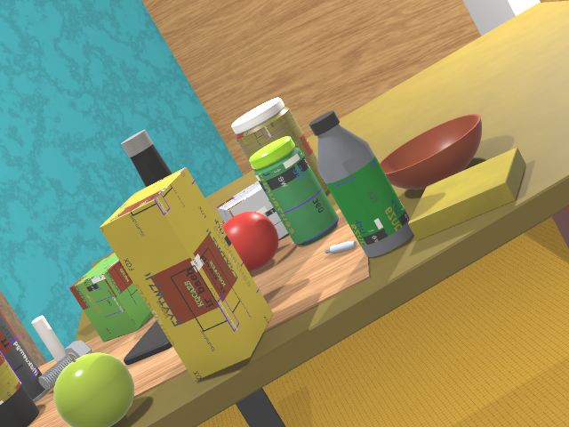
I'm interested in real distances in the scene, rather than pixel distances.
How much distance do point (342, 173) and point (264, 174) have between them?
0.211 m

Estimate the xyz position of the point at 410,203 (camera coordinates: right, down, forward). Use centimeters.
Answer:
(14.7, -1.2, 128.9)

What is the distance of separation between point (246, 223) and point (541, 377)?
1667 millimetres

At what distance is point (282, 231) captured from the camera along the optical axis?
1.457 m

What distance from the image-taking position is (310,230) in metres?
1.339

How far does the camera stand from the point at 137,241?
3.475 feet

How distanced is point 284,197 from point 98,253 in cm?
335.9

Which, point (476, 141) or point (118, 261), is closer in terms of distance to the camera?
point (476, 141)

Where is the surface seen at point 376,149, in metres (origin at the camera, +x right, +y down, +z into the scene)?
(0.138, -0.096, 1.659)

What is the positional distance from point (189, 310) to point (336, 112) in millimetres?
3934

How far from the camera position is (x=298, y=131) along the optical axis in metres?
1.540

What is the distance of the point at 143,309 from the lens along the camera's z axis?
1.430 metres

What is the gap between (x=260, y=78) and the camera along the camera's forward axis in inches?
199.77

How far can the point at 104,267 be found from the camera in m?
1.432

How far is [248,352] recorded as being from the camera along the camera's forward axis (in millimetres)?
1076

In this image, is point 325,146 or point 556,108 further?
point 556,108
